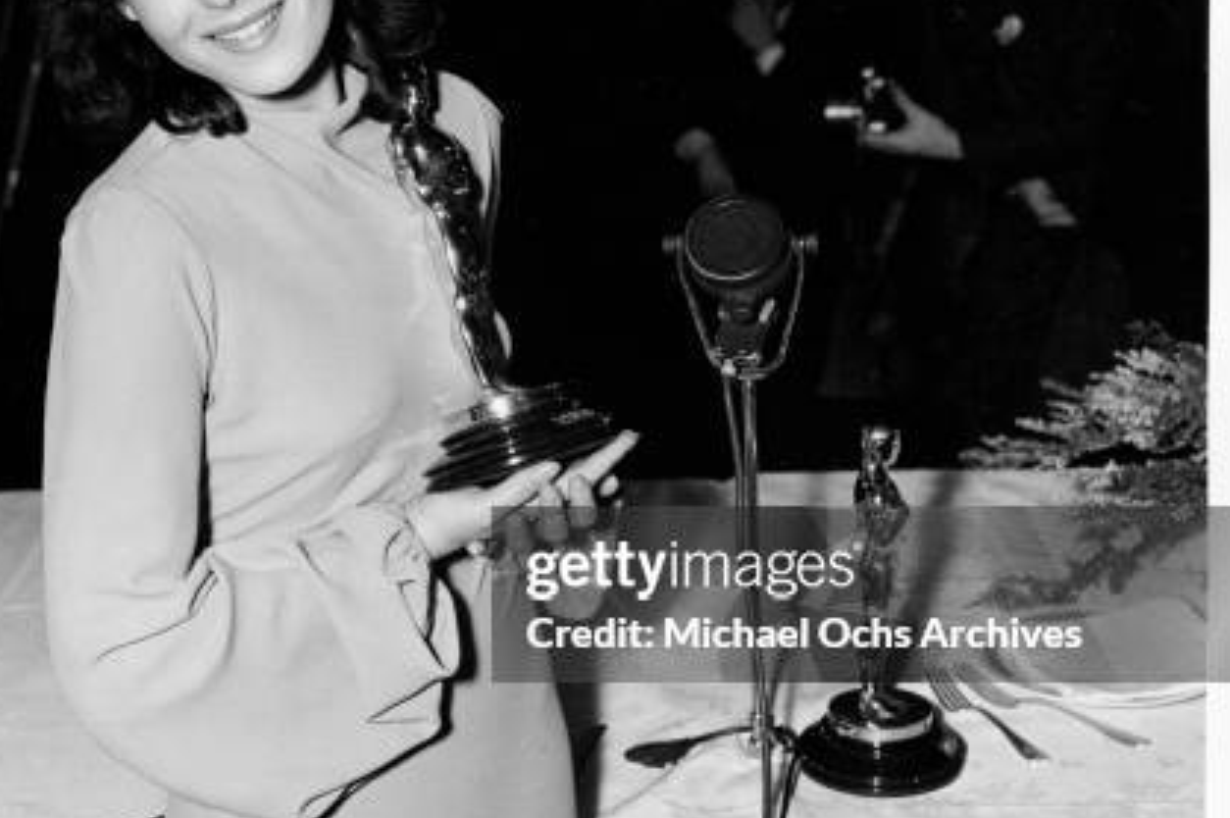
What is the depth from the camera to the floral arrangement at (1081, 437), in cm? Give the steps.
Edges: (1125, 341), (1123, 589)
True size parallel to the image plane ≈ 18.0 cm
Size in pixels = sqrt((1125 - 1123)^2 + (589 - 341)^2) = 248 px
Focal length ≈ 1730 px
Distance = focal length * true size / size in pixels = 1730 * 18.0 / 248 = 125.6 cm
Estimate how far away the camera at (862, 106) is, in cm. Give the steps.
Edges: (822, 114), (906, 114)
True size parallel to the image plane ≈ 12.9 cm
Size in pixels = 906 - 822 = 84 px
Distance = focal length * true size / size in pixels = 1730 * 12.9 / 84 = 265.7 cm
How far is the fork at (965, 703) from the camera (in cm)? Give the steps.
Edges: (927, 664), (1040, 762)
True size parallel to the image plane ≈ 10.3 cm
Size in pixels = sqrt((1040 - 927)^2 + (762 - 664)^2) = 150 px
Distance = focal length * true size / size in pixels = 1730 * 10.3 / 150 = 118.8 cm
